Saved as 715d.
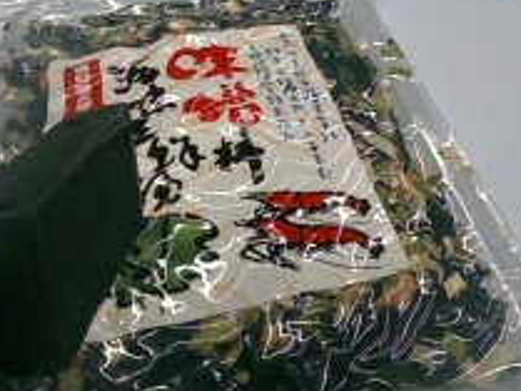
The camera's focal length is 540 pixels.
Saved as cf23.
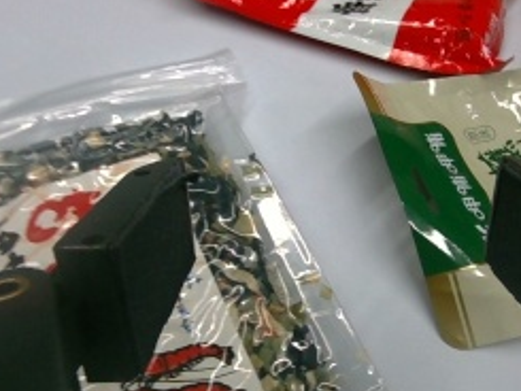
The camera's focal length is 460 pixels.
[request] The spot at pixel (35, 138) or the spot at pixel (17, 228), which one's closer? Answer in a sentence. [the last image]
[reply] The spot at pixel (17, 228) is the nearer one.
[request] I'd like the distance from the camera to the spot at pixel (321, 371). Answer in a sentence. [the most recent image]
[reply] It's roughly 6.0 inches from the lens.
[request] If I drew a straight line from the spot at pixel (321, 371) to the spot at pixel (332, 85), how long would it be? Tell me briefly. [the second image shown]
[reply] Approximately 6.1 inches.
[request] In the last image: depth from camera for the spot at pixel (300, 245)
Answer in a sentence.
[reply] It's about 7.1 inches away.
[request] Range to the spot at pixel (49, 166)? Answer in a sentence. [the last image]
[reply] It's 8.1 inches away.
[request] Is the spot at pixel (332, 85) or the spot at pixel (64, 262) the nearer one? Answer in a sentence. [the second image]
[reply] The spot at pixel (64, 262) is nearer the lens.
